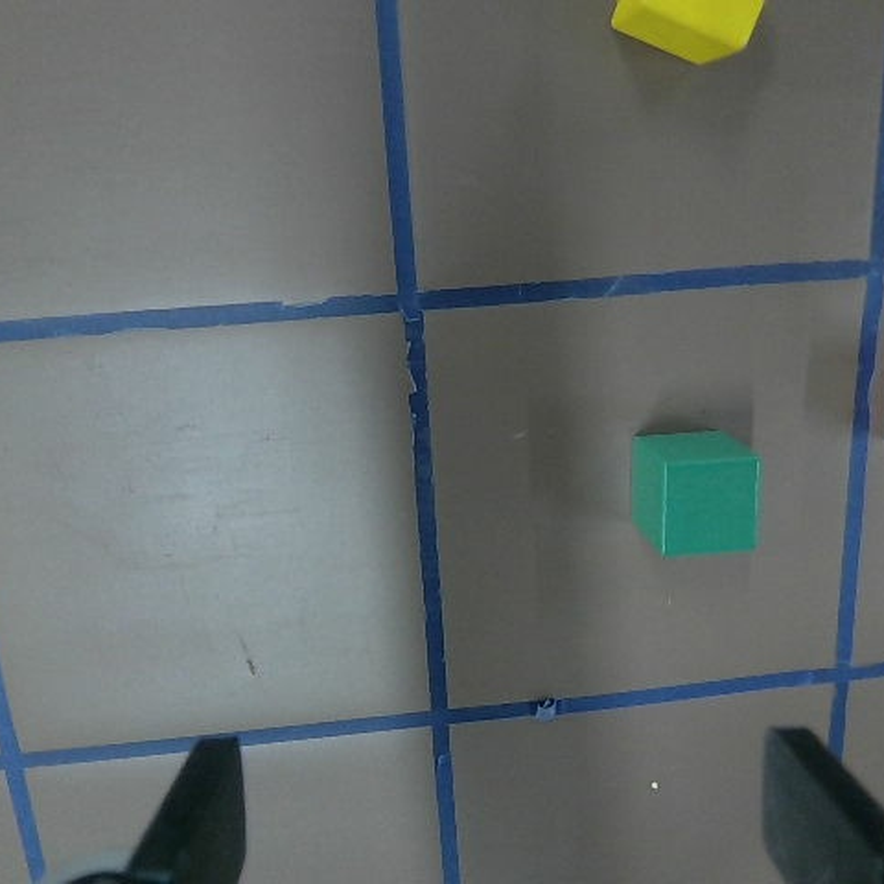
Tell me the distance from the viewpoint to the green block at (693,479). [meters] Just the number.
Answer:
0.41
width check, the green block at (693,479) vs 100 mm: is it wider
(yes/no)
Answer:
no
